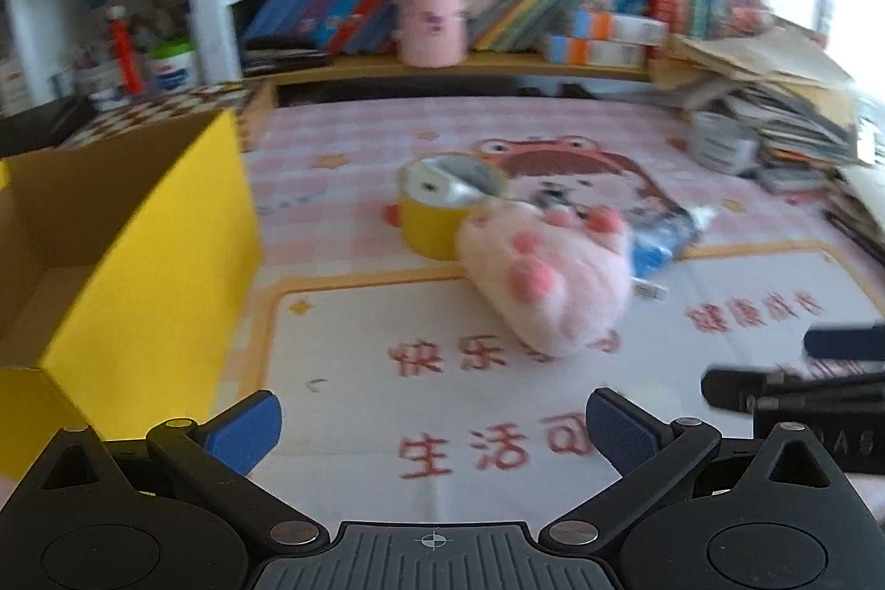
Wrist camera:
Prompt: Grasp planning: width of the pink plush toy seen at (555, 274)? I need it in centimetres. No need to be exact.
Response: Roughly 9cm

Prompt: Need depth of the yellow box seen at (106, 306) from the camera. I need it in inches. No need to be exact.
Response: Roughly 6in

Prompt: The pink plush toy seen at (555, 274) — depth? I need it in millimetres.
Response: Roughly 224mm

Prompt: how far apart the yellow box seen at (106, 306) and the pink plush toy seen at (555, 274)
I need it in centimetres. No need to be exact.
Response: Roughly 20cm

